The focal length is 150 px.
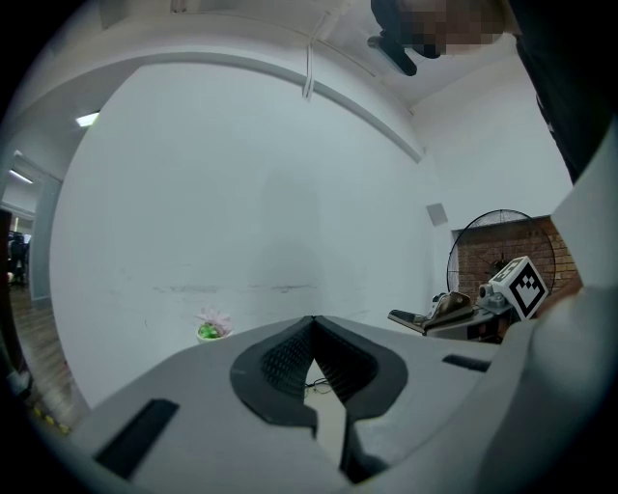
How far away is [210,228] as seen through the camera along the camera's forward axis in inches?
15.33

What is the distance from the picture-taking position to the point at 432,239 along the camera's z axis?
109.3 centimetres

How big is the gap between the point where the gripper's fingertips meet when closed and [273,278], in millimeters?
379

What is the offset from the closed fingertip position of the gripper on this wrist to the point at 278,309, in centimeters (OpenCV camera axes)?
(-11.1, 15.9, 35.0)

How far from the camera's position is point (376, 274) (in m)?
0.684

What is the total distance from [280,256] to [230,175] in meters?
0.323

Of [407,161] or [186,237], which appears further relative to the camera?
[407,161]

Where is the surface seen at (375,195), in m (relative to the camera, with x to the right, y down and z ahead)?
(0.360, -0.279, 0.737)

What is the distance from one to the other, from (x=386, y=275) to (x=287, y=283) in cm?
54.7

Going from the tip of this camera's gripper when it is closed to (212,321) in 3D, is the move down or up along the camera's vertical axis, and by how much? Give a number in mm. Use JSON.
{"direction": "down", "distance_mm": 101}

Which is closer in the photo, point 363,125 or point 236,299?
point 236,299

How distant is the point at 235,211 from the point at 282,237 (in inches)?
6.93

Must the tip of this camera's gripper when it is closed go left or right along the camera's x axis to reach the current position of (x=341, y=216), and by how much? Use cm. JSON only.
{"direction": "right", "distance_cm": 12.9}

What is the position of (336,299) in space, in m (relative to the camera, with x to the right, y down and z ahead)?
(0.109, 0.217, 0.565)

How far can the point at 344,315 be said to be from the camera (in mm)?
576

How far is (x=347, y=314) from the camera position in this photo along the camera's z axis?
0.583 m

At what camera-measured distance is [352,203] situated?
2.140 feet

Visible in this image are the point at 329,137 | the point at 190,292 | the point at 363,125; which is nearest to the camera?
the point at 190,292

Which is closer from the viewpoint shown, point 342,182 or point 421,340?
point 421,340

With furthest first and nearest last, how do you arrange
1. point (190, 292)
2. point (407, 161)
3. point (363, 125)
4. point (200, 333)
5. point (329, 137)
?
point (407, 161) > point (363, 125) > point (329, 137) > point (190, 292) > point (200, 333)

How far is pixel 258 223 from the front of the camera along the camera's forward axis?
0.457m

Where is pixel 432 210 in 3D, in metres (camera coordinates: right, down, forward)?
(1.106, -0.319, 1.070)

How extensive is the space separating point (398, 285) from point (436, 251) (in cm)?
74.8

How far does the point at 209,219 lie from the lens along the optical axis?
38.9cm

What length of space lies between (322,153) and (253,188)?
14.36 inches

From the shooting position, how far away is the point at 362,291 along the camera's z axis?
2.074ft

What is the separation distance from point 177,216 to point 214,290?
0.829 feet
